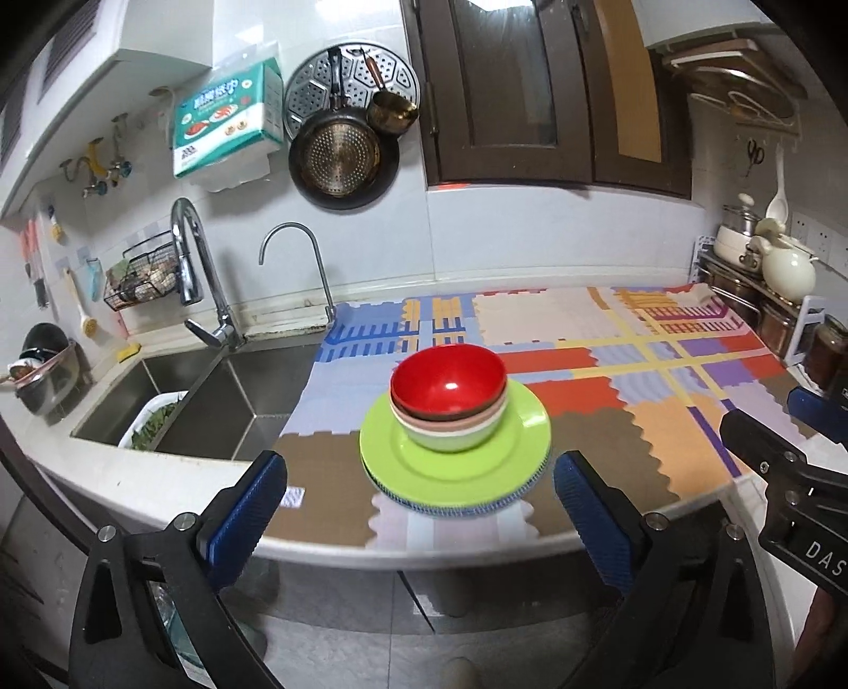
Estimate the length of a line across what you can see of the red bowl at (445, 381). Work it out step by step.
Real size ≈ 11.6 cm
Edge pixels: (390, 387), (506, 377)
Apparent size = sqrt((506 - 390)^2 + (387 - 377)^2) = 116 px
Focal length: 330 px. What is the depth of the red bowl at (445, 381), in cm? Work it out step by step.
Distance = focal length * real size / apparent size = 330 * 11.6 / 116 = 33.0 cm
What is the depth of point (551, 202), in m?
0.58
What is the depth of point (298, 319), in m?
0.70
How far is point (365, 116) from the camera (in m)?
0.46
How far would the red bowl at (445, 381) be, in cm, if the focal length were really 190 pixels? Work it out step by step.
Distance = focal length * real size / apparent size = 190 * 11.6 / 116 = 19.0 cm
